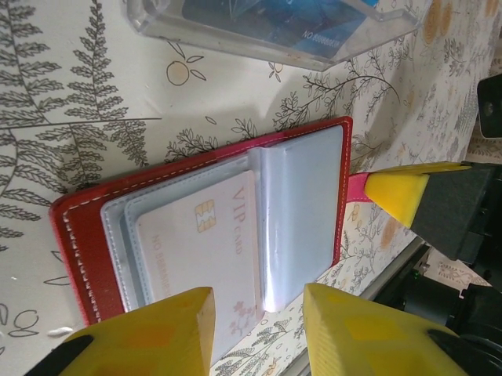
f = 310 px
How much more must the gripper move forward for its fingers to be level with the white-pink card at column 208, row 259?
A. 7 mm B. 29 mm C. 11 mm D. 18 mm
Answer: B
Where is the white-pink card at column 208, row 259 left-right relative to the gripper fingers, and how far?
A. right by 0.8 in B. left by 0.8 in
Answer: B
